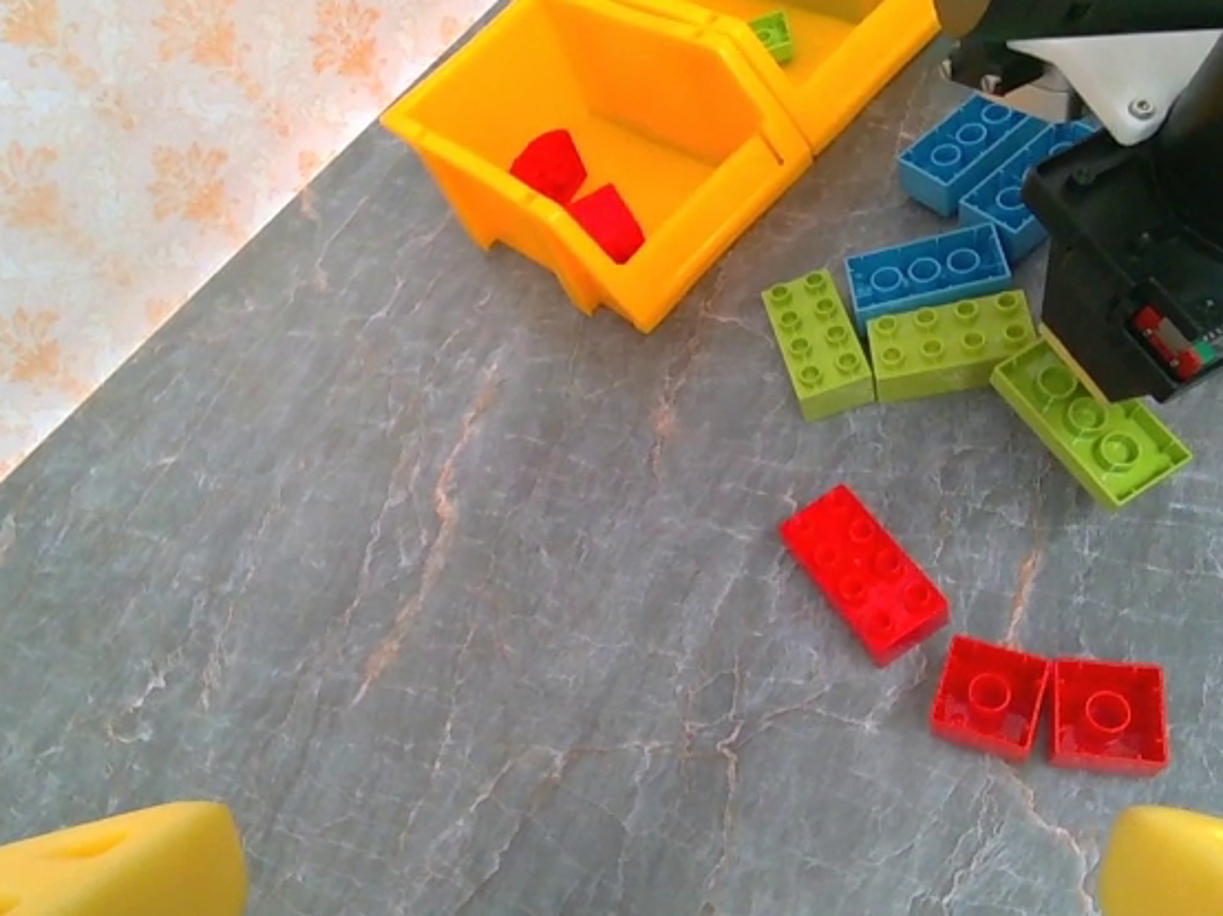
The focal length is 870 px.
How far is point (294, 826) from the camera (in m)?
0.361
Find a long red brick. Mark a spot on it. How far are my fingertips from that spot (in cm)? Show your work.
Where the fingertips would meet: at (669, 844), depth ~ 9.4 cm
Long red brick: at (866, 570), depth ~ 31.9 cm
Ahead = object depth - fingertip depth = 31.9 - 9.4 = 22.5 cm
Right of the fingertips ~ 7.5 cm
Down from the fingertips ~ -1.7 cm
Distance = sqrt(ahead**2 + right**2 + down**2) = sqrt(22.5**2 + 7.5**2 + (-1.7)**2) = 23.8 cm
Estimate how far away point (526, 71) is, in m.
0.468
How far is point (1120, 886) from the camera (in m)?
0.091
